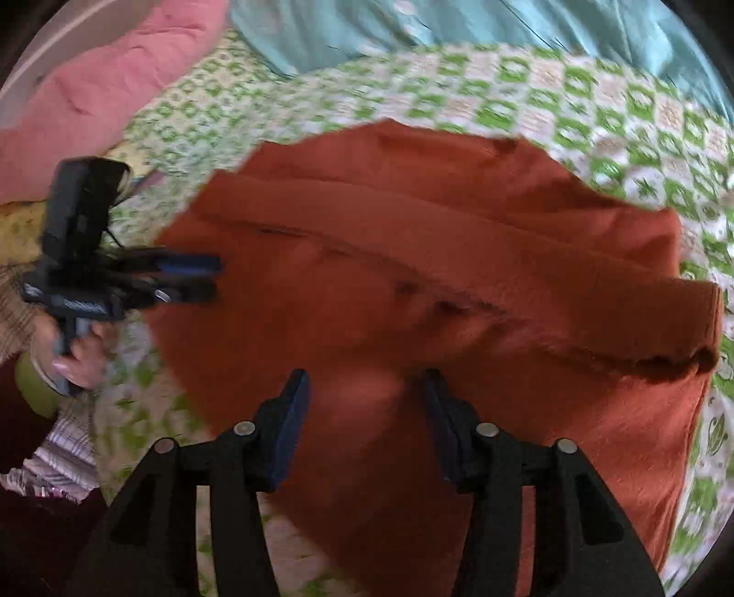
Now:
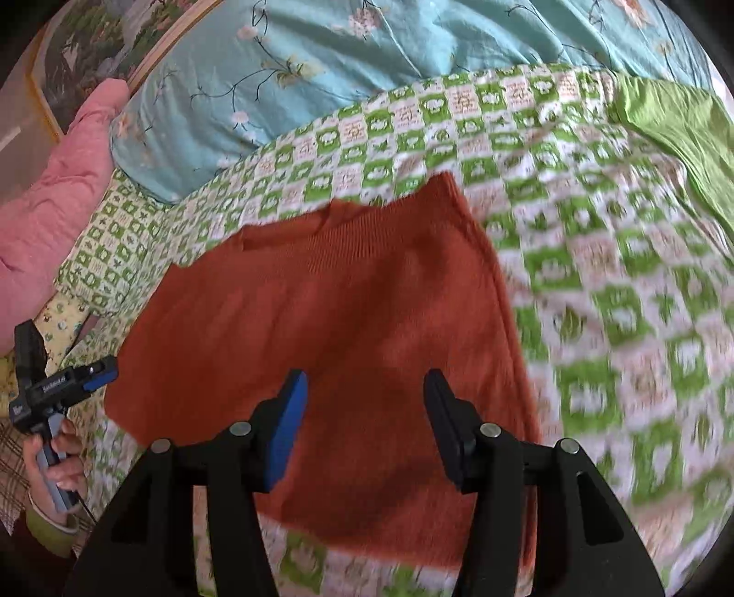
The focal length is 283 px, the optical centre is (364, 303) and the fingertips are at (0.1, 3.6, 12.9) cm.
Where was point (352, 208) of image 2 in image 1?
[542, 158]
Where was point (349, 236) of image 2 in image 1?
[533, 190]
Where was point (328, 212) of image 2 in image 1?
[511, 148]
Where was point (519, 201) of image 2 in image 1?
[713, 263]
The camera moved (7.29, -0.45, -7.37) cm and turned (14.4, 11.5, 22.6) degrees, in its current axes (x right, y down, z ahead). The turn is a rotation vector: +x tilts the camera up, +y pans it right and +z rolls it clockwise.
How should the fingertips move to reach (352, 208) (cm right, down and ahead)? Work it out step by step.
In image 1: (542, 158)
Lens distortion: too large to triangulate
Estimated depth ~ 29.6 cm
Right of the camera ~ -1.4 cm
Down from the camera ~ -10.3 cm
Offset = (right, down, depth) - fingertips = (-1.4, -10.3, 29.6) - (0.1, 3.6, 12.9) = (-1.5, -13.9, 16.7) cm
If I closed now, would that point be between the fingertips? no
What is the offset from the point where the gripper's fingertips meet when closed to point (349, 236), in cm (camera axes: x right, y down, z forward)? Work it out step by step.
In image 1: (533, 190)
Lens distortion: too large to triangulate
Estimated depth ~ 26.5 cm
Right of the camera = (x - centre x) * depth / focal length = (349 - 364) * 26.5 / 283 = -1.4 cm
Down from the camera = (y - centre y) * depth / focal length = (236 - 303) * 26.5 / 283 = -6.3 cm
Offset = (right, down, depth) - fingertips = (-1.4, -6.3, 26.5) - (0.1, 3.6, 12.9) = (-1.5, -9.9, 13.6) cm
If I closed now, would that point be between the fingertips? no
